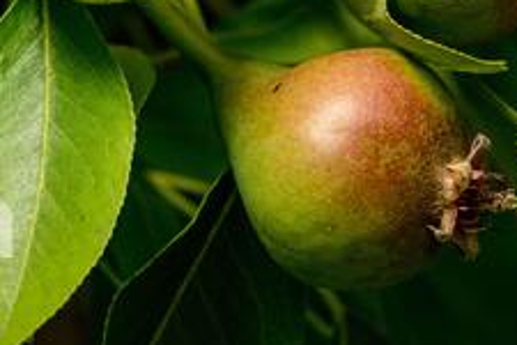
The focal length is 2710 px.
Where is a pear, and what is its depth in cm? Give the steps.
Location: (352, 164)
Endpoints: (217, 102), (474, 221)
Size in pixels = √((474 − 217)² + (221 − 102)²) = 283 px
Actual size ≈ 4.0 cm
Depth = focal length × actual size ÷ size in pixels = 2710 × 4.0 ÷ 283 = 38.3 cm
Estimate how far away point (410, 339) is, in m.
0.50
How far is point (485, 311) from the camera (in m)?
0.58
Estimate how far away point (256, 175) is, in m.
0.39
